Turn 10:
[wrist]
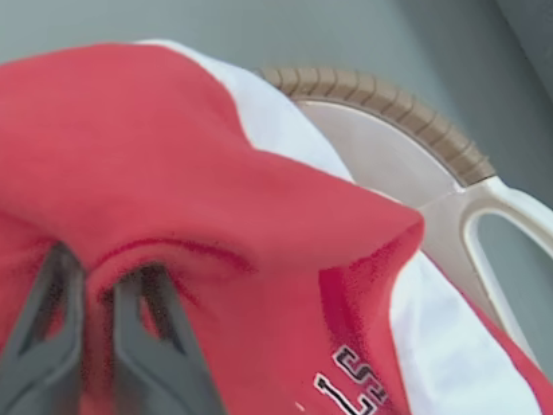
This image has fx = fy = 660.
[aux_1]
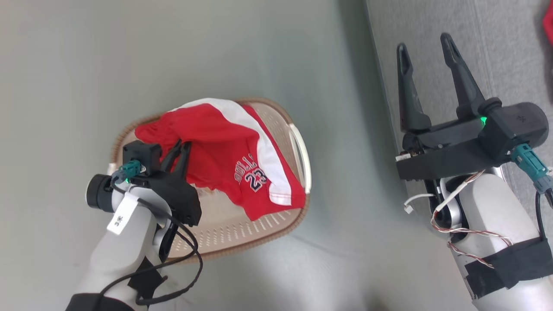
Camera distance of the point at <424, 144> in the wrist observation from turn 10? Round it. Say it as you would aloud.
twenty-eight centimetres
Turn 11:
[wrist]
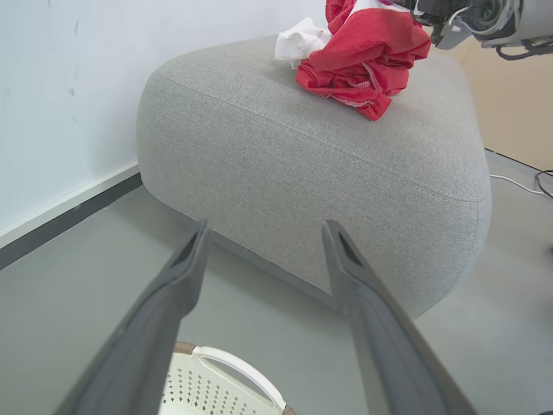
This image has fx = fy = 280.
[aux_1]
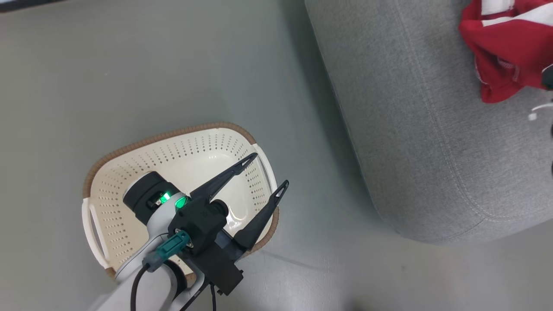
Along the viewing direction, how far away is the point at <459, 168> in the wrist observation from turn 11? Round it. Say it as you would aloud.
thirty-six centimetres
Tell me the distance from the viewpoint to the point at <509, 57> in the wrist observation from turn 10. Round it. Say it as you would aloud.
fifty-five centimetres
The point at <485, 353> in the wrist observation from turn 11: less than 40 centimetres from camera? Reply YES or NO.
NO
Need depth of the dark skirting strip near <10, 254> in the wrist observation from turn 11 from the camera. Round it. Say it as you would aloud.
forty-six centimetres
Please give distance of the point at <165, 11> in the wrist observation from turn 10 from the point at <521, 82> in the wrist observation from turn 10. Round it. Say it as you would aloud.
twenty-eight centimetres
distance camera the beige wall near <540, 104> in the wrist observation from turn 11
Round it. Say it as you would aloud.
one hundred twenty centimetres
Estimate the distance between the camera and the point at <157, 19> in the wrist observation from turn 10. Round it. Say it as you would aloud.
forty-two centimetres
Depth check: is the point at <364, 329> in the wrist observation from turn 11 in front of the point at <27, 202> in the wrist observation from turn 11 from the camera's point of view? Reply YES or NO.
YES
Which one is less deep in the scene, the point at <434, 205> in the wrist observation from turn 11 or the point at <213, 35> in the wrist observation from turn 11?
the point at <434, 205> in the wrist observation from turn 11
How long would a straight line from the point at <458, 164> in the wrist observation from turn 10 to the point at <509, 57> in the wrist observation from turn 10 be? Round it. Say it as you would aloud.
thirty-one centimetres
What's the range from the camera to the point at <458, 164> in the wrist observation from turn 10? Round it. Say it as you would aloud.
twenty-eight centimetres
